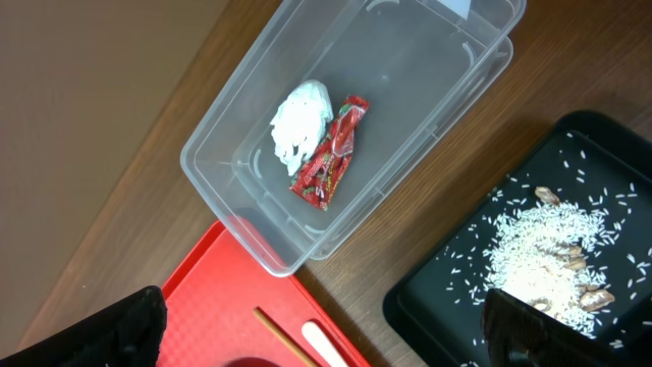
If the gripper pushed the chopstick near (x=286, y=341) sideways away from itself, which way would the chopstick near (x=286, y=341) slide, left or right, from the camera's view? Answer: left
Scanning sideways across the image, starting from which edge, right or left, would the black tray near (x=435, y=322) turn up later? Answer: left
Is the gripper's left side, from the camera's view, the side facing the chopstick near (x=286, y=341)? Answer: yes
